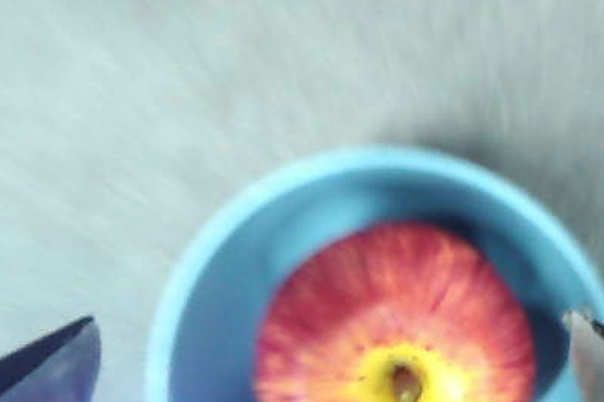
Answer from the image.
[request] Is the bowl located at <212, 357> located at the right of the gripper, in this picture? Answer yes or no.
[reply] No
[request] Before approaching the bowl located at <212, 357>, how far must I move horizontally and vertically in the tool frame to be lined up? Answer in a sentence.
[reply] It's 4.0 centimeters left and 4.4 centimeters down in the gripper's frame.
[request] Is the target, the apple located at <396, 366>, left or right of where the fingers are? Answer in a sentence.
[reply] To line up with the apple located at <396, 366>, the gripper must shift right.
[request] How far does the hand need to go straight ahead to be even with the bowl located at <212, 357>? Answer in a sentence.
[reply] The gripper's remaining advance to be level with the bowl located at <212, 357> is 6.9 centimeters.
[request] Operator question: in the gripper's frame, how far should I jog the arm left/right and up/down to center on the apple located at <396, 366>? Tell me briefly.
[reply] It's 1.2 centimeters right and 2.7 centimeters down.
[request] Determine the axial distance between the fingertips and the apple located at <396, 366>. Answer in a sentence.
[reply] The approach-axis offset between the TCP and the apple located at <396, 366> is 3.9 centimeters.
